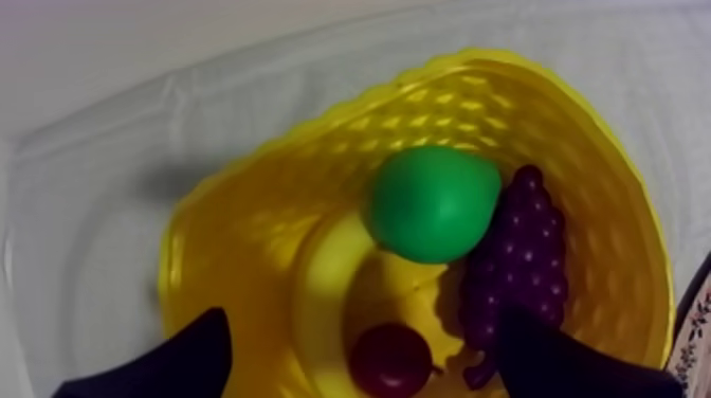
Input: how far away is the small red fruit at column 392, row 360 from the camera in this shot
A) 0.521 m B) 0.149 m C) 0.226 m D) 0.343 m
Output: C) 0.226 m
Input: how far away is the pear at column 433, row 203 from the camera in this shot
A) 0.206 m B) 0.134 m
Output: A) 0.206 m
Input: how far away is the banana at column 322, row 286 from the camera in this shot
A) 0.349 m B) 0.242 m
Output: B) 0.242 m
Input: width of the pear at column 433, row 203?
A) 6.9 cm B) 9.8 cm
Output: A) 6.9 cm
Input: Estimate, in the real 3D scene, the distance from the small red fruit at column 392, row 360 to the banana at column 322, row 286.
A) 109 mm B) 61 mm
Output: B) 61 mm
